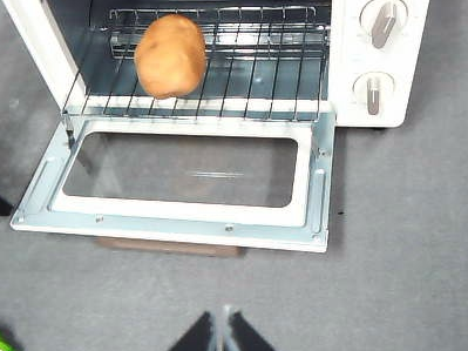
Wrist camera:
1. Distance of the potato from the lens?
~49.8 cm.
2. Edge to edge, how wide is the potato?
~6.8 cm.
